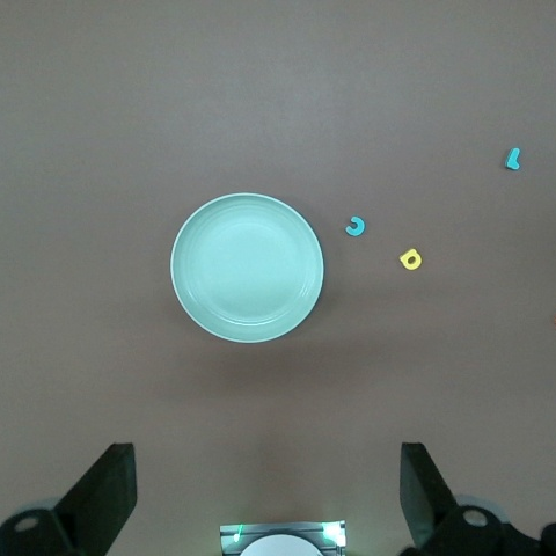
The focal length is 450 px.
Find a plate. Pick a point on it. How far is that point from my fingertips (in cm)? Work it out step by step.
Where the fingertips would meet: pixel (269, 452), depth: about 16.4 cm
Plate: pixel (246, 255), depth: about 59.7 cm
Forward = object depth - fingertip depth = 59.7 - 16.4 = 43.3 cm
Right of the fingertips: about -5.8 cm
Down from the fingertips: about -9.9 cm
Total distance = sqrt(forward^2 + right^2 + down^2) = sqrt(43.3^2 + (-5.8)^2 + (-9.9)^2) = 44.8 cm
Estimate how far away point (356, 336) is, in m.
0.631
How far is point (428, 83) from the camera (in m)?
0.558
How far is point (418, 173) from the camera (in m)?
0.583
